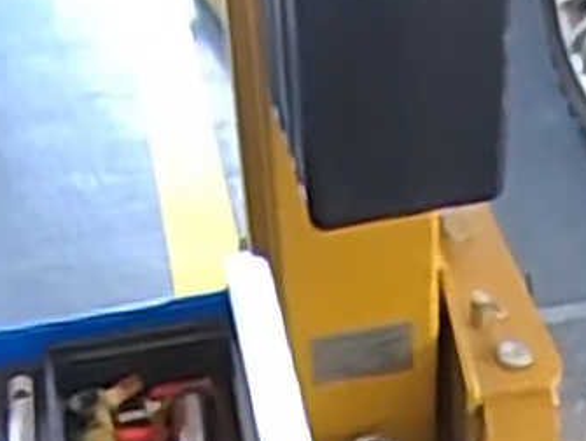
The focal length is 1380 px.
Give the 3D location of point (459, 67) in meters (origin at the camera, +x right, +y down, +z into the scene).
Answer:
(0.133, -0.123, 1.098)

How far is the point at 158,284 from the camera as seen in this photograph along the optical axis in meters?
2.24

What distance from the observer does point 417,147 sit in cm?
112.8

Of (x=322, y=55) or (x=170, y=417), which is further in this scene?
(x=322, y=55)

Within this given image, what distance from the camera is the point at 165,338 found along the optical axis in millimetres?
720

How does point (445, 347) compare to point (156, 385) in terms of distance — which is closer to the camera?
point (156, 385)

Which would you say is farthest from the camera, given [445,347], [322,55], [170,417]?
[445,347]

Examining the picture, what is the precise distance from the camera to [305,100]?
1.09 meters

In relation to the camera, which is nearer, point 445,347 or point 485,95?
point 485,95

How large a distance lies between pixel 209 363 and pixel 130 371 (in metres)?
0.04

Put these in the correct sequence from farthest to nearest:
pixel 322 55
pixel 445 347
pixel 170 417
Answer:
pixel 445 347
pixel 322 55
pixel 170 417

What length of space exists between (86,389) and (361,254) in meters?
0.87

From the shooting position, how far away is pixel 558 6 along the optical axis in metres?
2.48

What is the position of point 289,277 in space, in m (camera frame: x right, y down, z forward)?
(-0.003, 0.063, 1.557)

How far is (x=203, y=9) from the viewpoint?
113.18 inches

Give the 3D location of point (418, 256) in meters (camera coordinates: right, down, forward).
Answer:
(0.145, 0.041, 1.590)

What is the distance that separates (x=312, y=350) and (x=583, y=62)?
0.99 meters

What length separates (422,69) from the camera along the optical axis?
109.1 centimetres

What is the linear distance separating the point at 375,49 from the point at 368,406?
714 mm

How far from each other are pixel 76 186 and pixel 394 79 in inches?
55.91

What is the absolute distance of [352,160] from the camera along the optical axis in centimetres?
112.3

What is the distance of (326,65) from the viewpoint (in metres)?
1.07

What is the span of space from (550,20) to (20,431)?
6.593 ft
